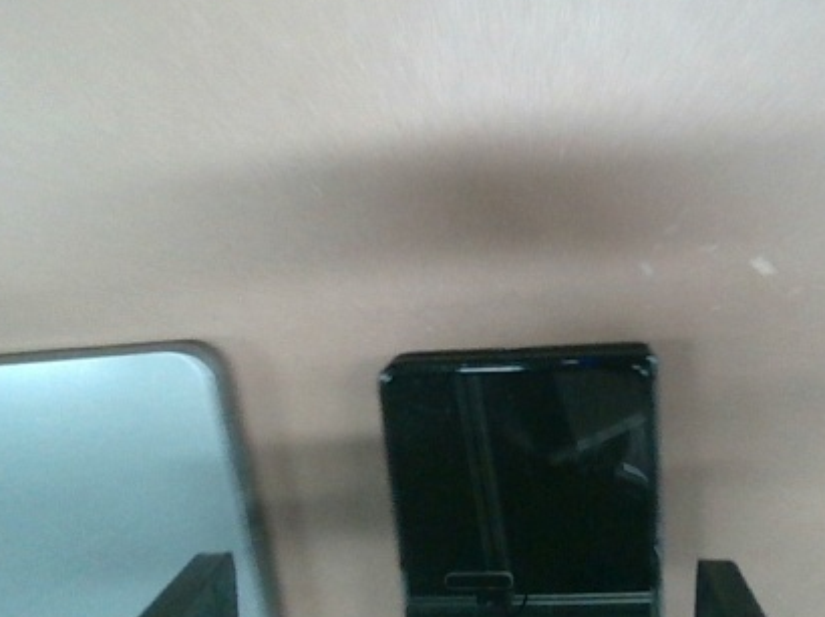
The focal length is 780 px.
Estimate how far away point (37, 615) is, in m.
0.23
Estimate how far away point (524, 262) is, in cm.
20.5
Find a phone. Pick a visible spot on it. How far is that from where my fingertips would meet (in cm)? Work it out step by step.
Where the fingertips would meet: at (475, 577), depth ≈ 16.4 cm
Phone: at (524, 471), depth ≈ 19.8 cm
Forward = object depth - fingertip depth = 19.8 - 16.4 = 3.4 cm
Right of the fingertips ≈ 1.0 cm
Down from the fingertips ≈ -1.5 cm
Distance = sqrt(forward^2 + right^2 + down^2) = sqrt(3.4^2 + 1.0^2 + (-1.5)^2) = 3.8 cm
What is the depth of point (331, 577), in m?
0.23
